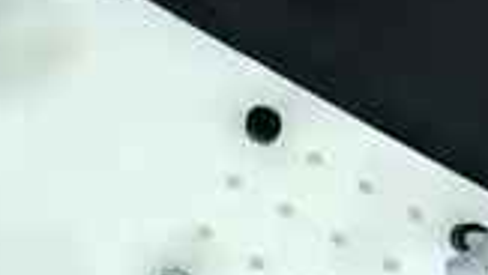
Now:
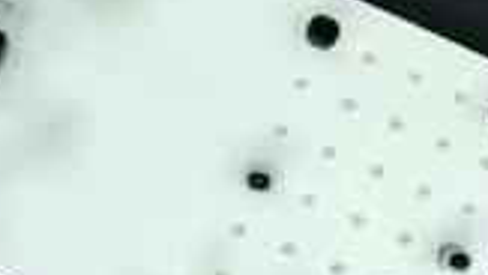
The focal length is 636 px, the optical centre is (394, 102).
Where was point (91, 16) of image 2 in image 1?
[11, 75]
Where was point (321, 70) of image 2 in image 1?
[258, 168]
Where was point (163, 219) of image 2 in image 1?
out of view
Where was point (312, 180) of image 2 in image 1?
out of view
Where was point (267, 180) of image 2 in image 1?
out of view
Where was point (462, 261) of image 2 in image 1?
out of view
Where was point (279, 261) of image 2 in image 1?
out of view
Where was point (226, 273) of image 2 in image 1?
out of view
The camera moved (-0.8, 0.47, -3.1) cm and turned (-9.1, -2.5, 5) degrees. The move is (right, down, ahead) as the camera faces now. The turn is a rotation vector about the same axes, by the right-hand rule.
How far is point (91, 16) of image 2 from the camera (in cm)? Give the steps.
In image 1: (11, 75)
Lens distortion: too large to triangulate
Estimated depth ≈ 22.2 cm
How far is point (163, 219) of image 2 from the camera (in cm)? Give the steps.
In image 1: out of view, so can't triangulate
Estimated depth ≈ 22.0 cm
